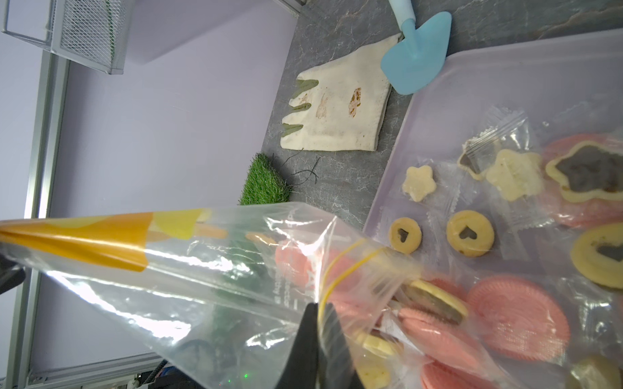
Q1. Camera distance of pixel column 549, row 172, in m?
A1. 0.133 meters.

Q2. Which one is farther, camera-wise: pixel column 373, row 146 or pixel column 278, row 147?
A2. Pixel column 278, row 147.

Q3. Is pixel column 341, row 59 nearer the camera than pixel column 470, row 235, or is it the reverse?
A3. Pixel column 470, row 235.

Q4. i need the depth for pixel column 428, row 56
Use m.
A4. 0.211 meters.

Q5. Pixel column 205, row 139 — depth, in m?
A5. 0.567 meters.

